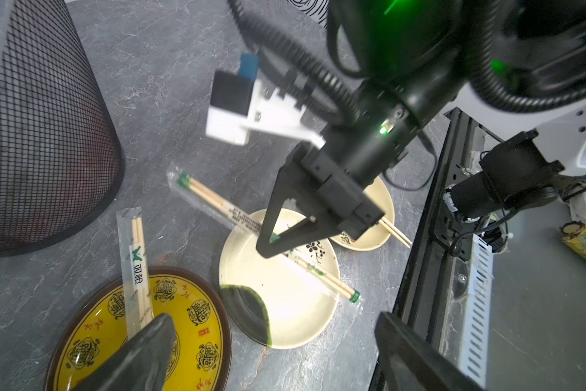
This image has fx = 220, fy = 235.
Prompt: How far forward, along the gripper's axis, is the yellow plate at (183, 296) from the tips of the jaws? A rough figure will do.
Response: About 4 in

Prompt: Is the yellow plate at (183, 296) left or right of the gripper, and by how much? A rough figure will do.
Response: Left by 4 in

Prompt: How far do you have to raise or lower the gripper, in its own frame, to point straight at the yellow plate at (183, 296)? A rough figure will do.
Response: Down by 4 in

